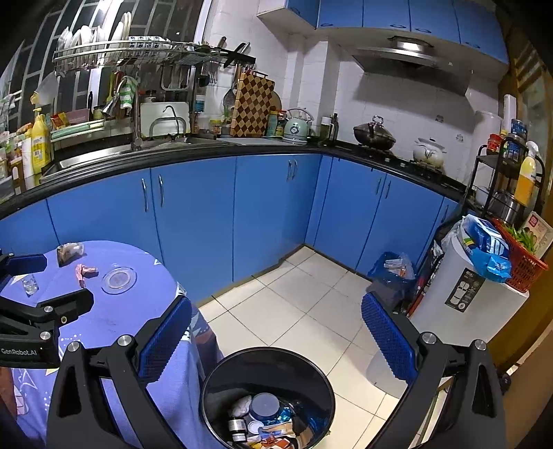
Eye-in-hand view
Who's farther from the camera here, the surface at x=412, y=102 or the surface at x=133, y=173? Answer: The surface at x=412, y=102
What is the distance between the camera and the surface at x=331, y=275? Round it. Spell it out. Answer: Fifty-five inches
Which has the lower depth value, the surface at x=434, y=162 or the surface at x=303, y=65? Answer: The surface at x=434, y=162
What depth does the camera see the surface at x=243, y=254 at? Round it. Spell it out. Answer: Forty-four inches
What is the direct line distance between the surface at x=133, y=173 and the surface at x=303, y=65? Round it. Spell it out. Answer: Sixty-five inches
